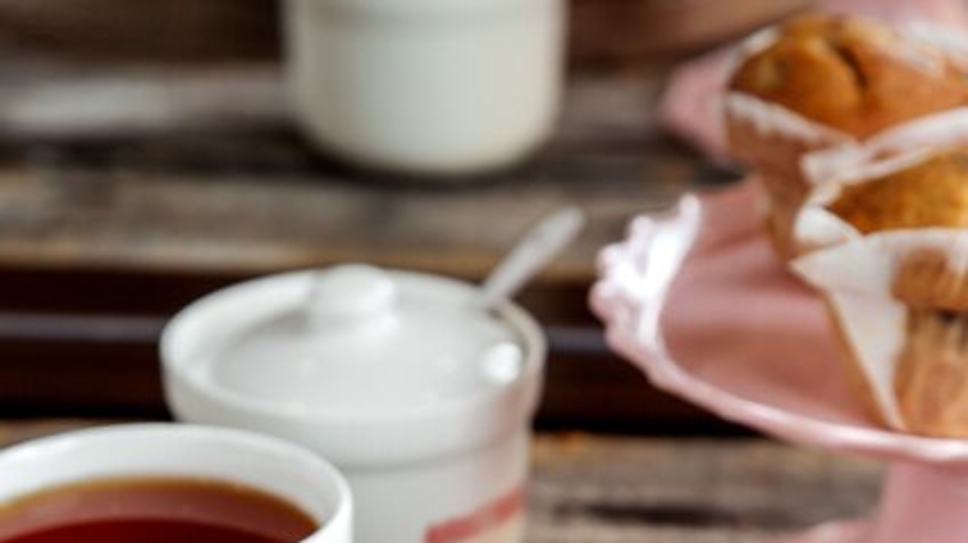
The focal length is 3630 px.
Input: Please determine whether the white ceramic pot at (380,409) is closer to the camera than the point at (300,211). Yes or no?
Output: Yes
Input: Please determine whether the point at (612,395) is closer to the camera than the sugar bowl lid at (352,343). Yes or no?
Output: No
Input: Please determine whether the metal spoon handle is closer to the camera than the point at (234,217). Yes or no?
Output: Yes
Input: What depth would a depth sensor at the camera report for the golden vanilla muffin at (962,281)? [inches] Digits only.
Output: 33.2
